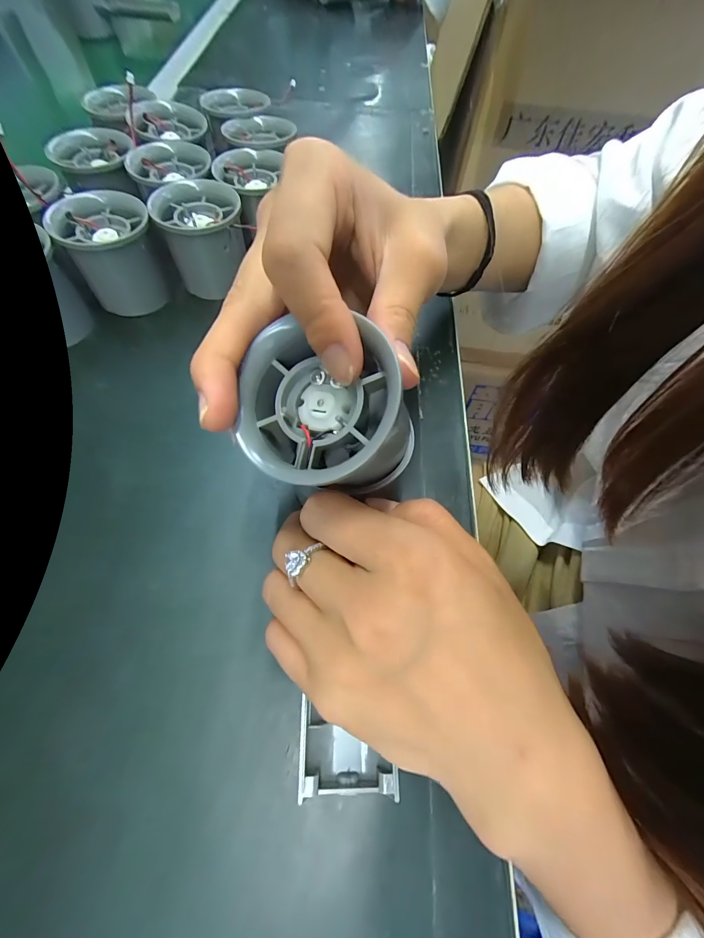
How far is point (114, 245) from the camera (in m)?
0.21
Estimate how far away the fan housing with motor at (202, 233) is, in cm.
24.8
